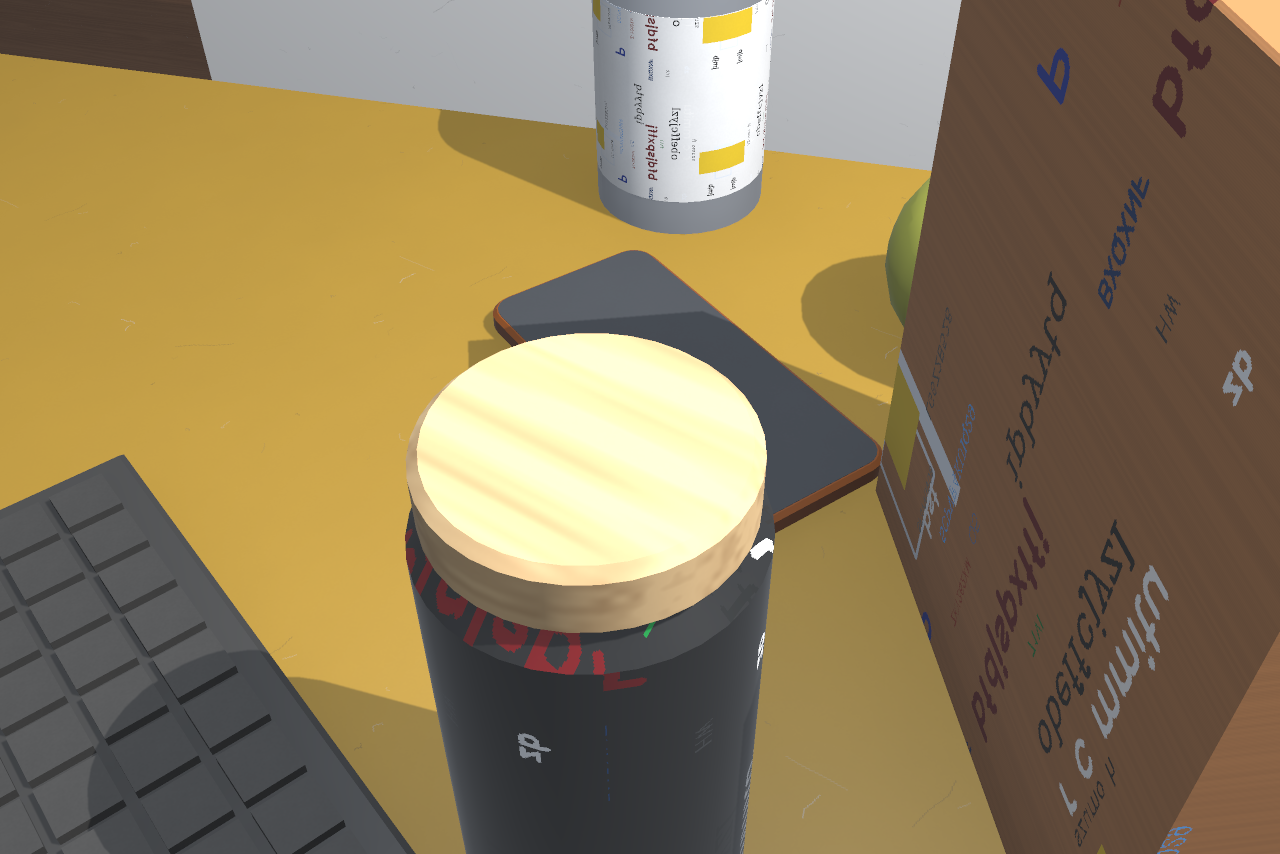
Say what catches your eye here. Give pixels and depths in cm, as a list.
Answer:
- jar (593, 595): 18.0 cm

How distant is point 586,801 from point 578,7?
2.508 feet

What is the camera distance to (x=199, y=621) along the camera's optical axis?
13.14 inches

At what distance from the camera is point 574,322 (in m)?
0.44

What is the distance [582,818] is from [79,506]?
0.718ft

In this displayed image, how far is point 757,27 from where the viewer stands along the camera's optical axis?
17.79 inches

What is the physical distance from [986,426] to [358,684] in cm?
18.0

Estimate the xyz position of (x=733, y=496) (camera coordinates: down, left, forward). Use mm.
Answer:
(11, -14, 189)

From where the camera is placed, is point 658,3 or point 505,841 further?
point 658,3

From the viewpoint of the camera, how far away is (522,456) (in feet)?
0.64

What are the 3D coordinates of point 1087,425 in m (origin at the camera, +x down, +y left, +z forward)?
(0.000, -0.085, 0.236)

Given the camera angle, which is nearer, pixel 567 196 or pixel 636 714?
pixel 636 714

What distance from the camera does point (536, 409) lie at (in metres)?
0.20

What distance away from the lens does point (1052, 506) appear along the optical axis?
0.838ft

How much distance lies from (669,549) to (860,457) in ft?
0.72

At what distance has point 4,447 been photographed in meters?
0.41

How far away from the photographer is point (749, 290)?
0.47 metres
